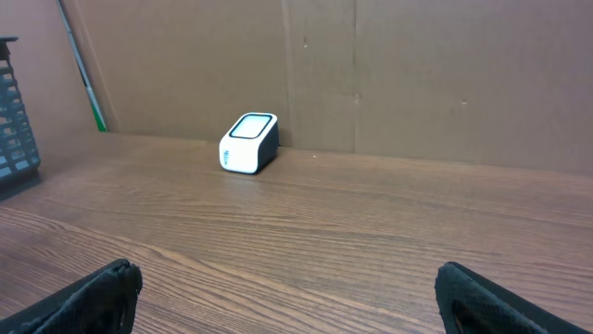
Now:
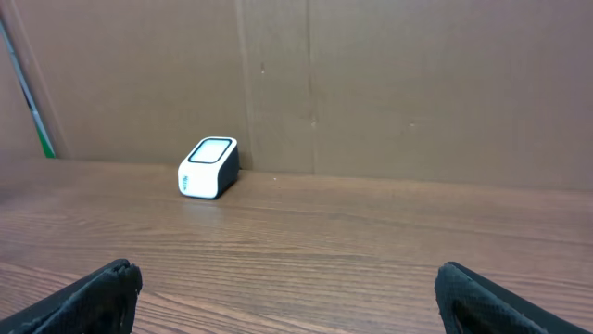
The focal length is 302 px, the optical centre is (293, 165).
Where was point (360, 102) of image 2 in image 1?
[408, 78]
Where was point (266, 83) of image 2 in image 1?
[308, 58]
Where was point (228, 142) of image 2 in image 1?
[268, 118]
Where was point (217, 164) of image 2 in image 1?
[257, 140]
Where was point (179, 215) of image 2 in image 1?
[220, 188]
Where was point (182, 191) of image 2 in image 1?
[223, 165]
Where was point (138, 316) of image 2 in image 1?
[184, 281]
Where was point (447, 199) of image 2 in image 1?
[500, 184]
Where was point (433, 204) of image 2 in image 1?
[483, 188]
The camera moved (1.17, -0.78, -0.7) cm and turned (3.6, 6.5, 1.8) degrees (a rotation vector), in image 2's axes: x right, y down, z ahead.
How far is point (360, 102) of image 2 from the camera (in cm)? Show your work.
In image 1: (408, 78)
Lens distortion: small
Corrected for the turn = (408, 78) rotated by (-3.6, -6.5, -1.8) degrees = (366, 98)
Parallax in x = 366 - 360 = 6 px, too small to triangulate
Depth by eye ≈ 58.3 cm
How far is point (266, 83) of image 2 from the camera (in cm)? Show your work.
In image 1: (308, 58)
Lens distortion: small
Corrected for the turn = (308, 58) rotated by (-3.6, -6.5, -1.8) degrees = (271, 79)
Parallax in x = 271 - 266 = 5 px, too small to triangulate
Depth by eye ≈ 62.7 cm
